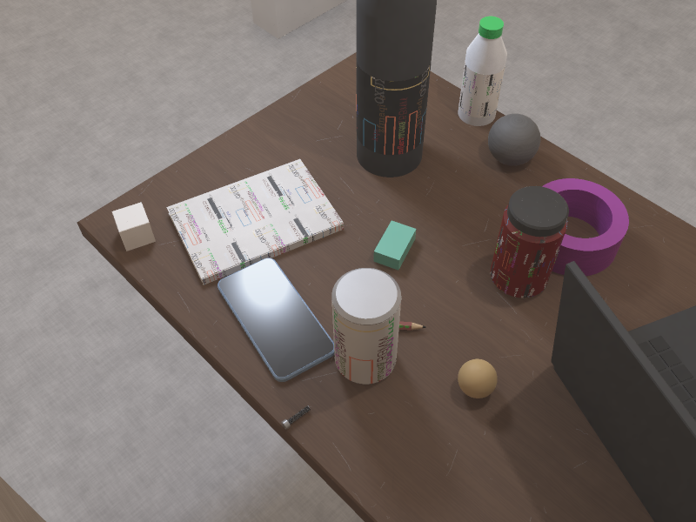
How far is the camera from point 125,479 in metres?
1.435

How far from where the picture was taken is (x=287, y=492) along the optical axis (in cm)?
141.5

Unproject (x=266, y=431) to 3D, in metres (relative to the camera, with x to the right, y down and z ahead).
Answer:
(-0.167, 0.352, 1.494)

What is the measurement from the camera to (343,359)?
0.736 meters

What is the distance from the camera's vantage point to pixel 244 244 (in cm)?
86.6

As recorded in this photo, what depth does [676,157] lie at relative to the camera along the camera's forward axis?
1.973 meters

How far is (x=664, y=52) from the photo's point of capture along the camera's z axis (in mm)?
2260

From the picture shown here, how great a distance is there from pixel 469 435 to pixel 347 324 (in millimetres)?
175

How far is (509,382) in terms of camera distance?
762mm

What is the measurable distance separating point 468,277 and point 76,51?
6.190 feet

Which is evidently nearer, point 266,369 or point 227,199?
point 266,369

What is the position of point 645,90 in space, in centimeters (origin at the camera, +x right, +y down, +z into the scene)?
(88.0, -50.6, 215.0)

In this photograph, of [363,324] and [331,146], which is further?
[331,146]

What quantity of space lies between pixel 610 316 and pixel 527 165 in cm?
41.4

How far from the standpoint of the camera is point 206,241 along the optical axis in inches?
34.21

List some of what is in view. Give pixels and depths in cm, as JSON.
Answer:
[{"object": "phone", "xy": [276, 319], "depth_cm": 80.3}]

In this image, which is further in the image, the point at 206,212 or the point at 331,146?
the point at 331,146

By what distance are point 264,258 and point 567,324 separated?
363 millimetres
